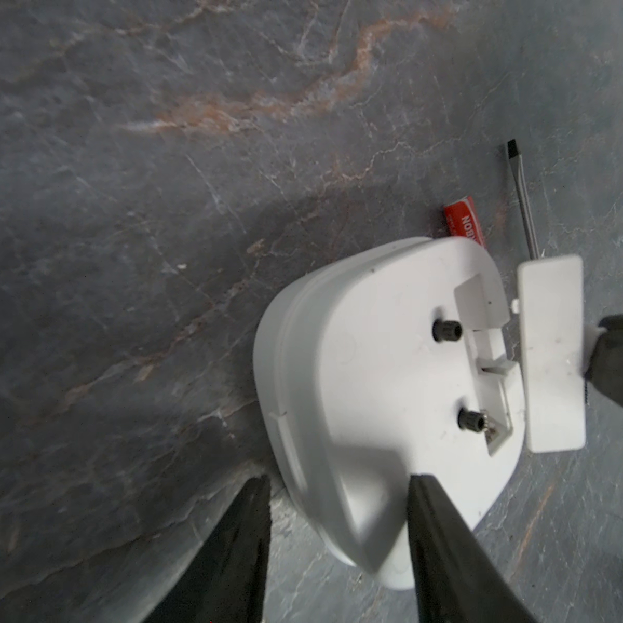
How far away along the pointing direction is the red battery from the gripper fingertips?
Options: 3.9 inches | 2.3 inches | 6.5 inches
3.9 inches

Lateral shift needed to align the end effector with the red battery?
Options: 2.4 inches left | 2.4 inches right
2.4 inches right

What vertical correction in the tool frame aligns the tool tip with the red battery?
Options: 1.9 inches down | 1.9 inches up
1.9 inches up

